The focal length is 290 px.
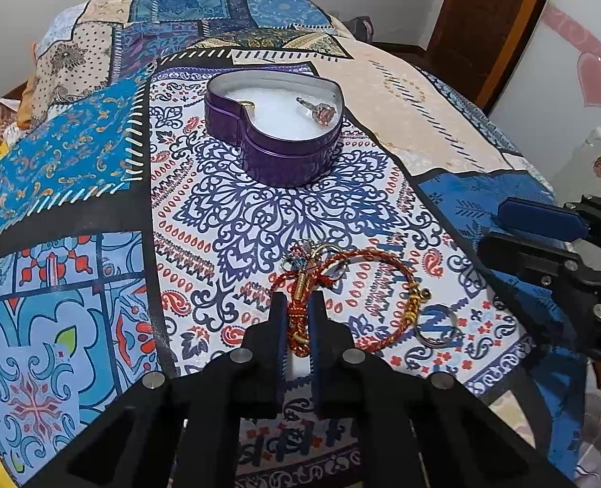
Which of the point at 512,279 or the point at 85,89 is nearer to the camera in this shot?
the point at 512,279

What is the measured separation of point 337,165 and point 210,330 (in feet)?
0.431

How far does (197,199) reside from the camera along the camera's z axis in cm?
16.5

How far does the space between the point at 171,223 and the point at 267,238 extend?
2.34 inches

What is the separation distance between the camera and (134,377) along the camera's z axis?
11.1 centimetres

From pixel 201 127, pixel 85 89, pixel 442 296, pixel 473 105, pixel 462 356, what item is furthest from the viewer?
pixel 85 89

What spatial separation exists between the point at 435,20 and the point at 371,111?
7.026ft

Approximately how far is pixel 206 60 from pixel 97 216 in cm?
19.3

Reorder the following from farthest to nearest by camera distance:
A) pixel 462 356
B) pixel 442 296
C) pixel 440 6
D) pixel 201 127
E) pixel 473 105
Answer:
pixel 440 6, pixel 473 105, pixel 201 127, pixel 442 296, pixel 462 356

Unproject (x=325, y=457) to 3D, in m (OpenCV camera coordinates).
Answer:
(0.009, 0.083, 0.087)

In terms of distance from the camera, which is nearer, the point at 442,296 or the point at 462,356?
the point at 462,356

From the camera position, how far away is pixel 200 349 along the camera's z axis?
0.123 m

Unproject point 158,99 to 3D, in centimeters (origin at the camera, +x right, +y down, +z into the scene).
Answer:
(-12.0, -11.9, 19.6)

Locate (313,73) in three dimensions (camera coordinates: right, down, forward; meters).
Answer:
(0.013, -0.176, 0.257)

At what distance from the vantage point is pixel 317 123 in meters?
0.165

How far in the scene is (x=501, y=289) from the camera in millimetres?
124

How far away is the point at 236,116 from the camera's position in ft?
0.525

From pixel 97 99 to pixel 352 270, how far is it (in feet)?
0.964

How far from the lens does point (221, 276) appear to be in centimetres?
14.1

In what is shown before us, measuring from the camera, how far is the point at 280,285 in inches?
5.43

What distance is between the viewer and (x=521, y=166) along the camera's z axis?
0.250 m

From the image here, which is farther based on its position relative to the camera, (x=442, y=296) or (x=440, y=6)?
(x=440, y=6)

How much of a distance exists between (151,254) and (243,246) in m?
0.053
